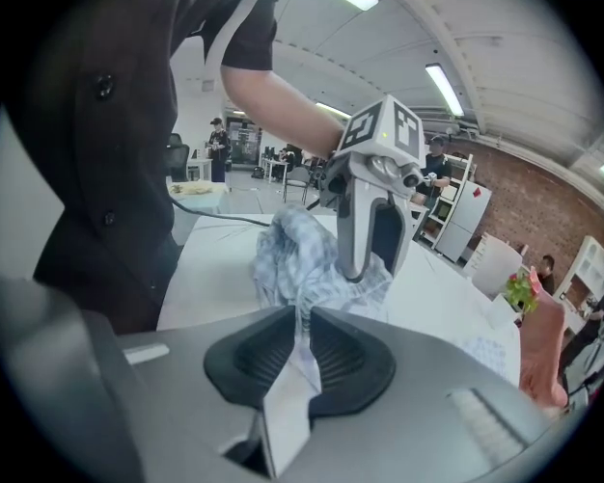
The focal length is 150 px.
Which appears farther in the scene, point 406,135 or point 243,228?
point 243,228

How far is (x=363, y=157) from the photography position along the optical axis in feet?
0.430

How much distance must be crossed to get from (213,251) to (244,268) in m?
0.078

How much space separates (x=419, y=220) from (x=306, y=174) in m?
2.197

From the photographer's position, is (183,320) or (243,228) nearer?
(183,320)

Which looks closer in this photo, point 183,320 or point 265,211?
point 183,320

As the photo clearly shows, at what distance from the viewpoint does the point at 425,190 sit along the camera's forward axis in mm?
1580

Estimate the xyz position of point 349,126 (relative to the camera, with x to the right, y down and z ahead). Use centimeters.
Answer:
(6.2, -15.0, 15.3)

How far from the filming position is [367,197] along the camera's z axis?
0.432 feet

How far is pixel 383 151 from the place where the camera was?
11.7cm

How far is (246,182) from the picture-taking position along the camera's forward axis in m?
4.285

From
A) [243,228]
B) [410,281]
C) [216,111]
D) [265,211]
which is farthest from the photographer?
[216,111]

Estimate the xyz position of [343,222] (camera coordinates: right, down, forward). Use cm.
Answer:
(3.9, -1.8, 13.4)

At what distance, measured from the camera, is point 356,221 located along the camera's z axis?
0.411 feet

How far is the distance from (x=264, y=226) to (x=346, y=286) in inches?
11.52

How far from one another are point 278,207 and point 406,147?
108.74 inches

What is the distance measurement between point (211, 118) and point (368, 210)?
18.954 feet

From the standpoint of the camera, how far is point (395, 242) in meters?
0.149

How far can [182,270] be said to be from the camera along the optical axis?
0.197m

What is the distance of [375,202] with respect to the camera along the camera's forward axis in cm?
13.6

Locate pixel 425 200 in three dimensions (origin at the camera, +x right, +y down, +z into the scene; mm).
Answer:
(1646, -543, 1540)

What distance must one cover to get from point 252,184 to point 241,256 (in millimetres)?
4522

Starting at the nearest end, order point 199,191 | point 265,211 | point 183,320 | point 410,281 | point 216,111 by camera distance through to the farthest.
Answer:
point 183,320, point 410,281, point 199,191, point 265,211, point 216,111
